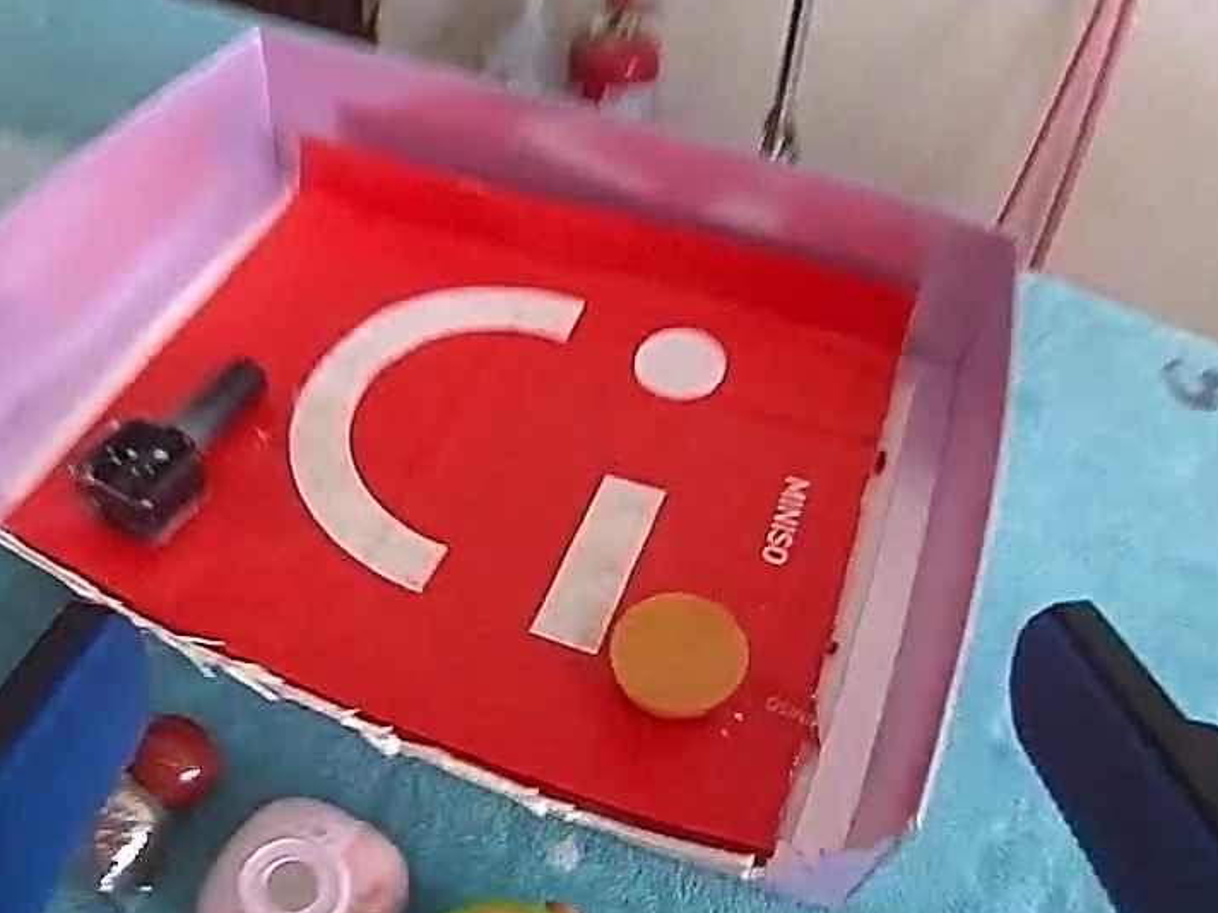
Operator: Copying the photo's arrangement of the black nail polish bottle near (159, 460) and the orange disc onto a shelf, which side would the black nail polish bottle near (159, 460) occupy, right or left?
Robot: left
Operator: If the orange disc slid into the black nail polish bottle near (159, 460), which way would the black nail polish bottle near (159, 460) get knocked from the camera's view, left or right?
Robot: left
